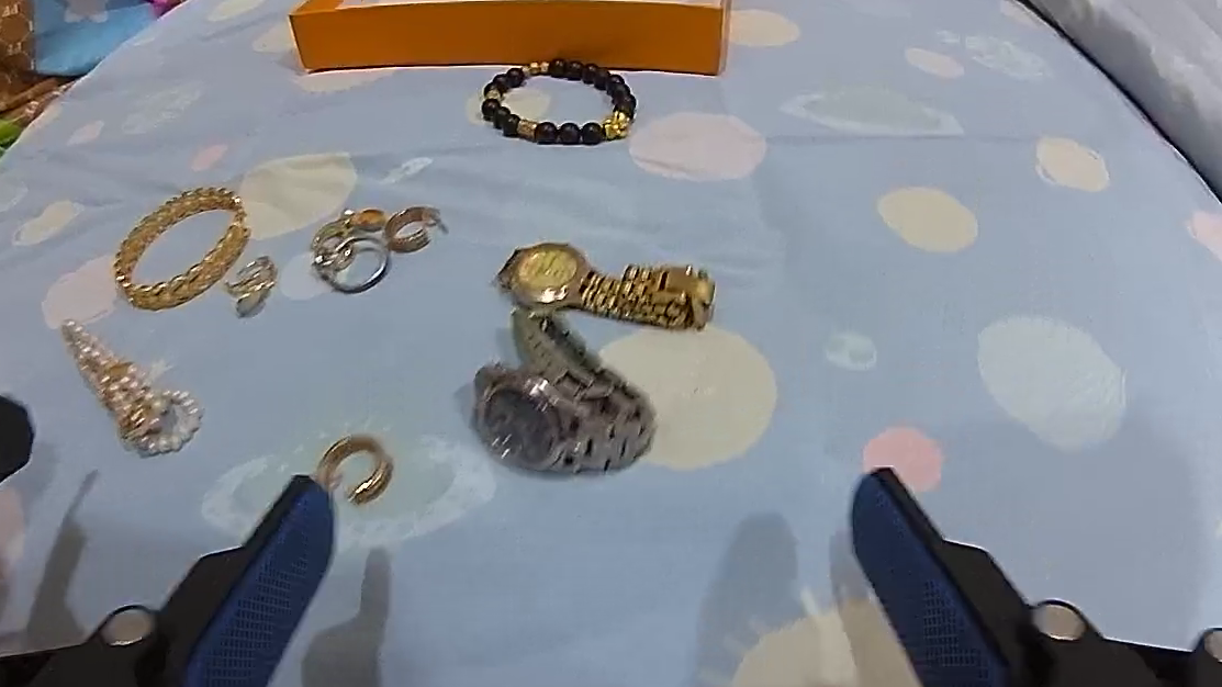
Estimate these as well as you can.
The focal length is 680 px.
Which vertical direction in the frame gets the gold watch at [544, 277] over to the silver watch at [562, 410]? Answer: Down.
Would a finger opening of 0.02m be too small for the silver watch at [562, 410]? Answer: Yes.
